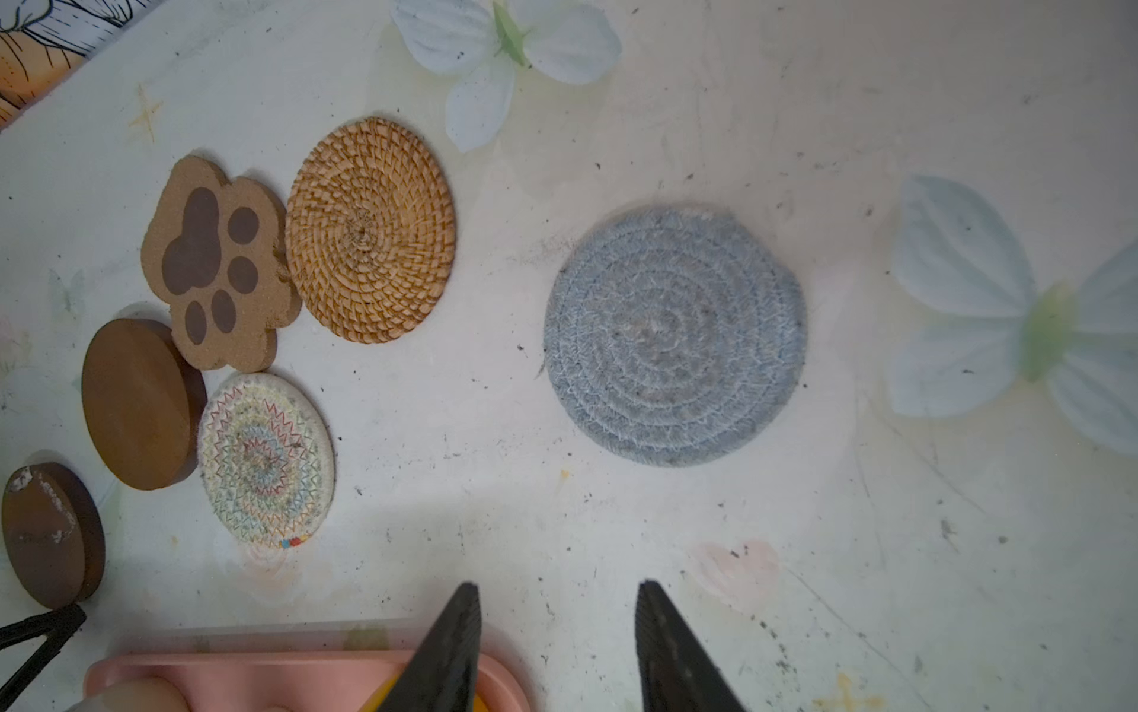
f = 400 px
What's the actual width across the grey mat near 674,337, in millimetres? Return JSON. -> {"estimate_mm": 109}
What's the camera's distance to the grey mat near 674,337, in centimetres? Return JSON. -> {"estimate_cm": 17.1}
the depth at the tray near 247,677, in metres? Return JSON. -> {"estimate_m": 0.271}
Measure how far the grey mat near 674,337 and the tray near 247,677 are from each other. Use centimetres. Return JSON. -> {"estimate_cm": 34.8}
